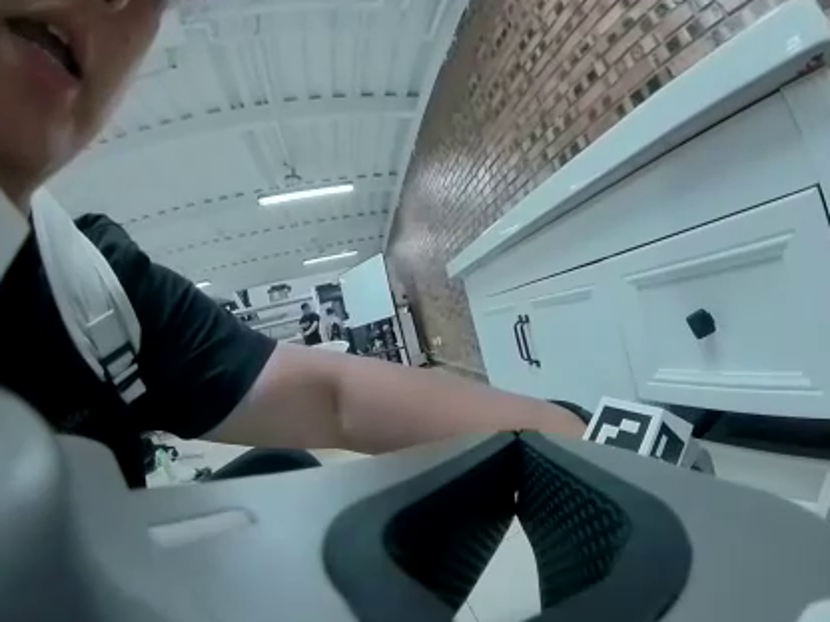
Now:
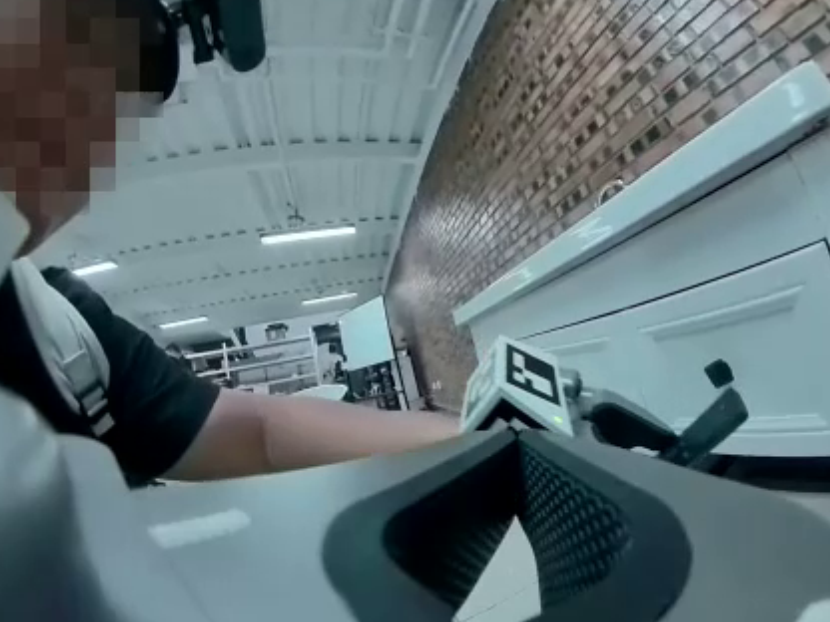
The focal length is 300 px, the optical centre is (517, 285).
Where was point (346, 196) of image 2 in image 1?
[343, 153]
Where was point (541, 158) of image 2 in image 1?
[539, 109]
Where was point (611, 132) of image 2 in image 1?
[611, 81]
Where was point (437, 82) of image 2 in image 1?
[434, 33]
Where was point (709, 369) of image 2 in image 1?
[691, 319]
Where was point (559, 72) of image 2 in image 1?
[558, 19]
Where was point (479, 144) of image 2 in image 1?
[477, 95]
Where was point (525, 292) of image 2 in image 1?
[514, 241]
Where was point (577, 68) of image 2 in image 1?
[577, 15]
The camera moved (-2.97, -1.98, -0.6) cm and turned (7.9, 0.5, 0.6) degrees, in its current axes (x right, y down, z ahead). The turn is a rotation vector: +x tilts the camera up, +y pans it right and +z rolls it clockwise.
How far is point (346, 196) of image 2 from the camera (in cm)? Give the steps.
Match in image 1: (343, 153)
Lens distortion: too large to triangulate
Depth ≈ 326.9 cm
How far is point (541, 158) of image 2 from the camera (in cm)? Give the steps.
Match in image 1: (539, 109)
Lens distortion: too large to triangulate
Depth ≈ 129.0 cm
